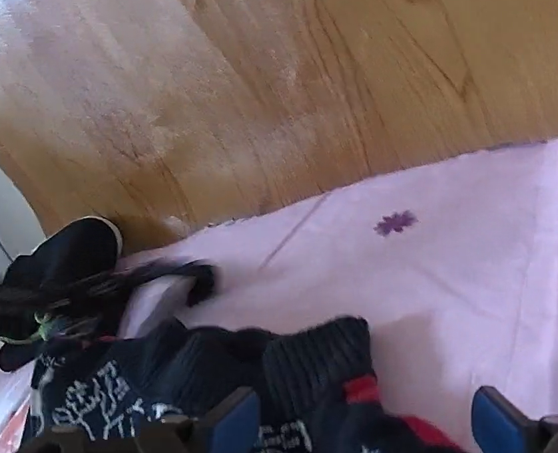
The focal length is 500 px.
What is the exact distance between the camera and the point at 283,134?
1.192 feet

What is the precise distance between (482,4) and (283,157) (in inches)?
7.07

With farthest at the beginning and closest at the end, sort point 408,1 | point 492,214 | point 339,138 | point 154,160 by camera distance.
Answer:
1. point 154,160
2. point 339,138
3. point 408,1
4. point 492,214

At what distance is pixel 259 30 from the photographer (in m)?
0.335

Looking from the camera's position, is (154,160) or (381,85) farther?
(154,160)

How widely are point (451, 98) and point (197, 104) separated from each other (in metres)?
0.194

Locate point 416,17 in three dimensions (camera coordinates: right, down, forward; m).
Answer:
(0.080, -0.133, 0.284)

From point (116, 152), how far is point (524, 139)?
1.130ft

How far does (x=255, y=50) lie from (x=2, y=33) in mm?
303

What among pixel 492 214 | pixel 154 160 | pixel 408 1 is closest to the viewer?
pixel 492 214

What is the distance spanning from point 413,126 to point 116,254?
0.332 metres

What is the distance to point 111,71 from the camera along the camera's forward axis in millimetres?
404

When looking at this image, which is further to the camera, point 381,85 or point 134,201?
point 134,201

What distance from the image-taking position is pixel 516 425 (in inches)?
3.30

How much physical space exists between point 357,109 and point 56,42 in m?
0.294

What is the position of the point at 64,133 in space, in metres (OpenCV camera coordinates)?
(-0.217, -0.096, 0.461)

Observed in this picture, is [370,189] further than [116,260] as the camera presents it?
No

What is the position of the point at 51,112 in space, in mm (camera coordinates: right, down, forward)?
(-232, -118, 457)

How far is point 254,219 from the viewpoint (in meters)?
0.395

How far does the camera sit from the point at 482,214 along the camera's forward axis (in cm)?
21.7

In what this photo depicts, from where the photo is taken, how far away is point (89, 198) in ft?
1.598

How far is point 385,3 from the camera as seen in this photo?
0.289 m

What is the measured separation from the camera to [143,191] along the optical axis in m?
0.449
